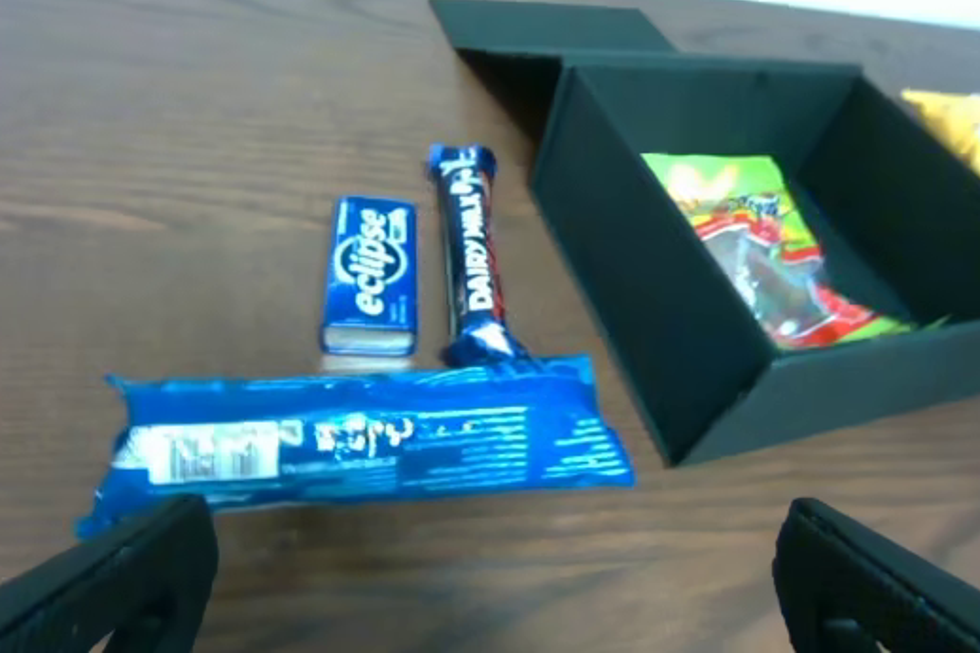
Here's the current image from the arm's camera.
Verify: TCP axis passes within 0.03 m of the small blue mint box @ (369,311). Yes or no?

No.

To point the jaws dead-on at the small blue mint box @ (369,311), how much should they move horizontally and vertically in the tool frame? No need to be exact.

Left: 0.05 m, down: 0.04 m.

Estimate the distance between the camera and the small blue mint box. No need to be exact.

0.25 m.

